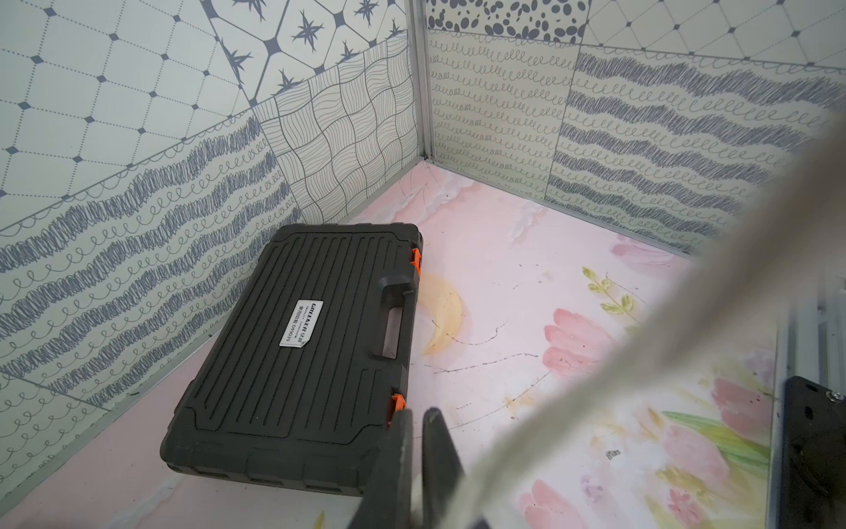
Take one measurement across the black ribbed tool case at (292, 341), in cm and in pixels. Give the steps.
Physical size ≈ 36.2 cm
Endpoints: (274, 485), (308, 225)
Apparent size = √((308 - 274)² + (485 - 225)²) = 262 px
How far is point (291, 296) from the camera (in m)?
0.453
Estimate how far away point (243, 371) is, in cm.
38.1
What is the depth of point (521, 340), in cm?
45.2
